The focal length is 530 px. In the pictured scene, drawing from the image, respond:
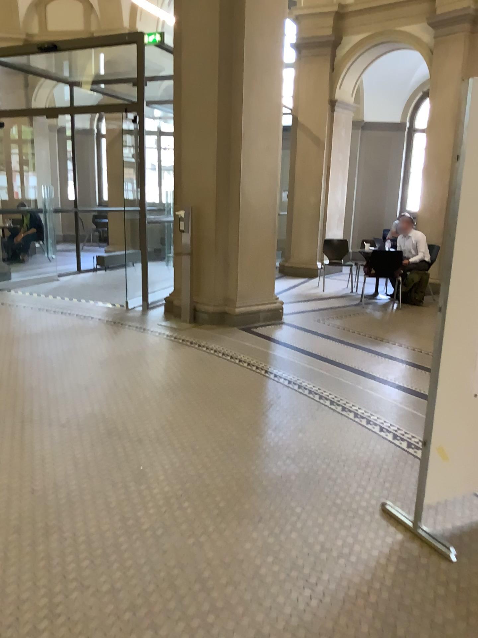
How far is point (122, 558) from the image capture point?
219 centimetres

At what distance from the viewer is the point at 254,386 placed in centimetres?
425

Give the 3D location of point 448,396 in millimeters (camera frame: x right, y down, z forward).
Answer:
(905, 344, 2301)

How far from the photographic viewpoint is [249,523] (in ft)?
8.05

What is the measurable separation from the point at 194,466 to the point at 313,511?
74cm

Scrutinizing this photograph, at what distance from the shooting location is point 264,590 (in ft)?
6.68

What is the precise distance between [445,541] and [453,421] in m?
0.54

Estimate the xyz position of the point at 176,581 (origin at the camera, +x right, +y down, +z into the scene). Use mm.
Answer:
(-248, 1033, 2076)

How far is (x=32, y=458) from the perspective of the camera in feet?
9.80

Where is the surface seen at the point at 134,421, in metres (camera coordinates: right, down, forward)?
(-0.70, 0.69, 3.51)

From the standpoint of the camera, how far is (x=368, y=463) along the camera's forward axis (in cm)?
304

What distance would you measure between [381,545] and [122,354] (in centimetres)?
317

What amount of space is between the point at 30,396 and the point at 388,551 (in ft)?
8.97

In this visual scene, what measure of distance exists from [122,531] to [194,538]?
0.33 meters

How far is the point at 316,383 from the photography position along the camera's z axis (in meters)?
4.33

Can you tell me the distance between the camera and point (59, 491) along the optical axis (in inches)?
105

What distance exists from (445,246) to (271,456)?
5.15 ft

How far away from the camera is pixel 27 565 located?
2141 millimetres
